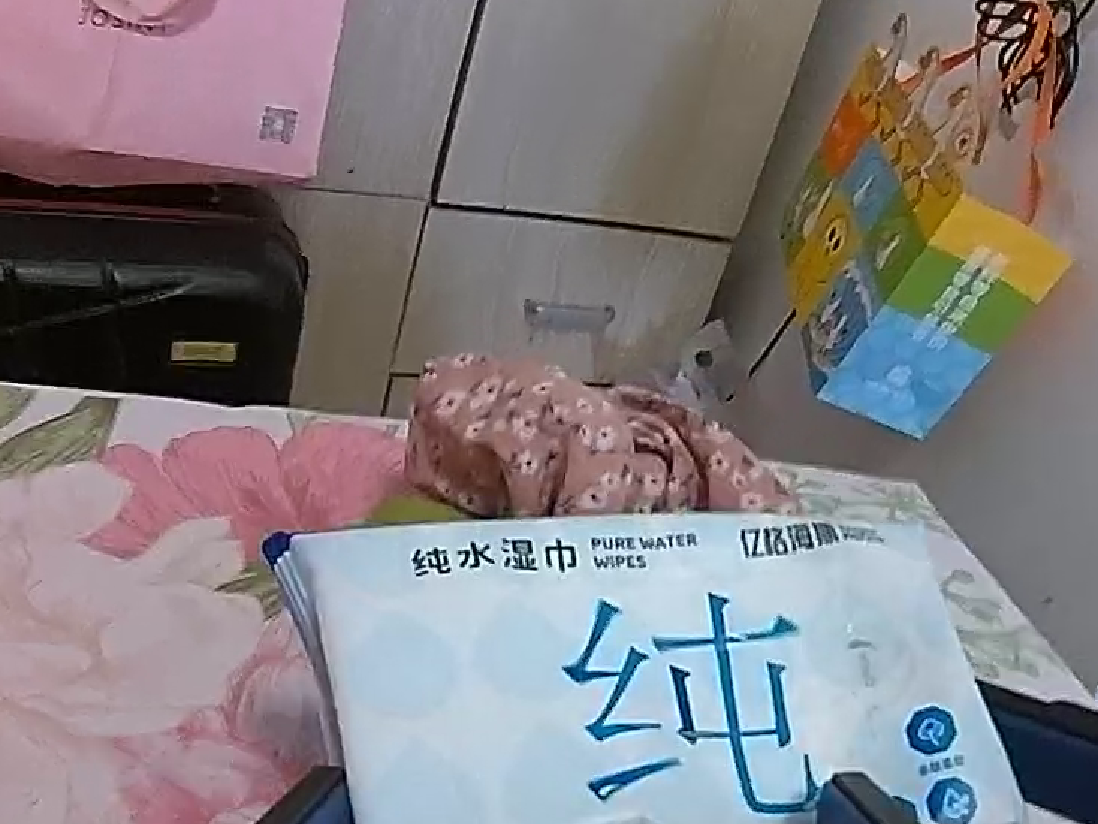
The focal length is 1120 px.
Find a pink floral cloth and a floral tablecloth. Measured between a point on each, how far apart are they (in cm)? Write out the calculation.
Pink floral cloth: pixel (569, 447), depth ≈ 26.9 cm
Floral tablecloth: pixel (0, 631), depth ≈ 24.2 cm
Difference in the image plane ≈ 14.4 cm
Depth difference = 26.9 − 24.2 = 2.7 cm
Straight-line distance = √(difference in the image plane² + depth difference²) = √(14.4² + 2.7²) = 14.7 cm
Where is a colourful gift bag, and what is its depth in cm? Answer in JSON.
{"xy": [928, 283], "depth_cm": 71.9}
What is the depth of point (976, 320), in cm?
73.4
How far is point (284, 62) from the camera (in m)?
0.725
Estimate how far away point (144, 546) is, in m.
0.284
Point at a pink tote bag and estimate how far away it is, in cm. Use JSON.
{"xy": [136, 17], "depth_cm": 67.6}
